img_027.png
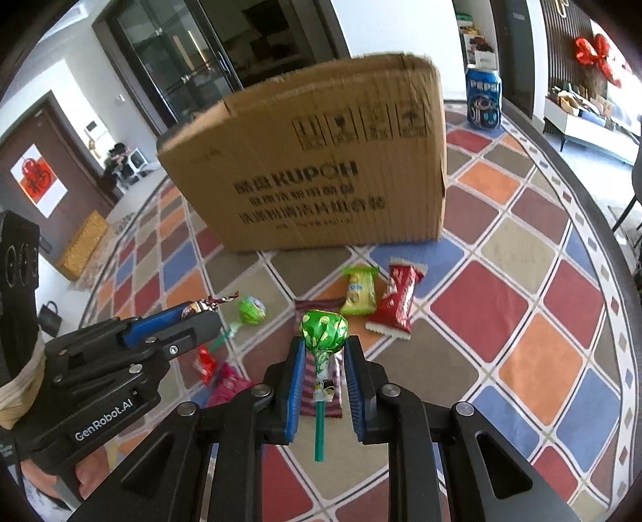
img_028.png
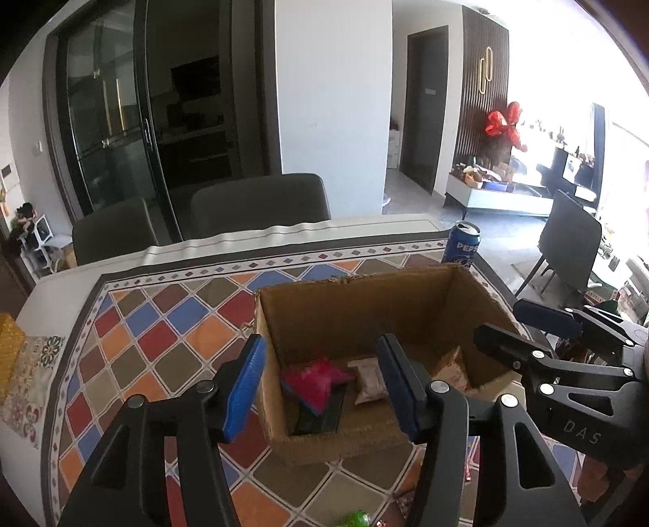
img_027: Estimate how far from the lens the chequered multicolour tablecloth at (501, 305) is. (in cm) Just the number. 16.1
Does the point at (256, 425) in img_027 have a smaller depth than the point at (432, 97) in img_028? Yep
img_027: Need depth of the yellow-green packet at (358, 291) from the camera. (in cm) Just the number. 19.4
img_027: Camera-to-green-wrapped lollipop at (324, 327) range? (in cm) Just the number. 11.5
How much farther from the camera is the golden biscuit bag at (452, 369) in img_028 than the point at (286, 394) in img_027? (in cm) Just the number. 17.4
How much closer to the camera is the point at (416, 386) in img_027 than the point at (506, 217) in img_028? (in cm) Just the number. 218.3
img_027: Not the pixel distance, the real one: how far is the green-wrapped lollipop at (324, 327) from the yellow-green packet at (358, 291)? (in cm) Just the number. 8.5
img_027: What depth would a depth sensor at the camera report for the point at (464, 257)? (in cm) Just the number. 19.5
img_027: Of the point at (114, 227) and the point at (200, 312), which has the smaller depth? point at (200, 312)
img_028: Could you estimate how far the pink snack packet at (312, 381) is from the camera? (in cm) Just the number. 27.8
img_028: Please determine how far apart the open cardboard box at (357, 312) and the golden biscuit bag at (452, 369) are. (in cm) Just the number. 13.5
